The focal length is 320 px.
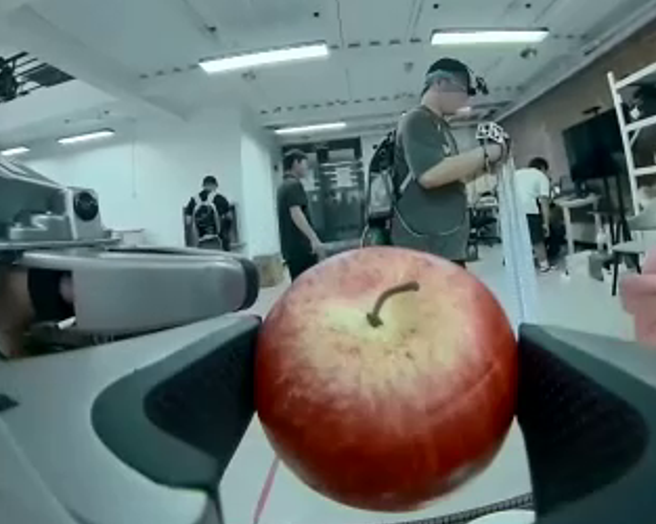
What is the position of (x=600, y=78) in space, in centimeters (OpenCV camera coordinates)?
(305.7, -188.9, 228.8)

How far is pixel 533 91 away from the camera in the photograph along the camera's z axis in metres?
3.50

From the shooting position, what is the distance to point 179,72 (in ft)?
9.81

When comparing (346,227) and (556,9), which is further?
(346,227)

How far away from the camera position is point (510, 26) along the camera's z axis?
219.9 cm

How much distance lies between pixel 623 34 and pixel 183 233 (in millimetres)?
5853

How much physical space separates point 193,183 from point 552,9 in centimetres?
480.9

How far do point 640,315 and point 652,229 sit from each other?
4.254ft

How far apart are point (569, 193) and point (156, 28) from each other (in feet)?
15.71

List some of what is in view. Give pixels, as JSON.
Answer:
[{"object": "apple", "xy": [384, 374]}, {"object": "table", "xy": [367, 518]}]

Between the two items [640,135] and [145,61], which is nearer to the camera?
[640,135]

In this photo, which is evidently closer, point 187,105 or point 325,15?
point 325,15

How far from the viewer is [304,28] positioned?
233.7 centimetres

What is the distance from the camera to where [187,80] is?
10.352 feet

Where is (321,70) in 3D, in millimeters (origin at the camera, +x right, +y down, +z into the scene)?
(-151, -2181, 3226)

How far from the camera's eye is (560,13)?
1.85 meters

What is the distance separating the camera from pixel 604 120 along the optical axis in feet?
6.91

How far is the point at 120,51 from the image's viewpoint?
7.895 ft
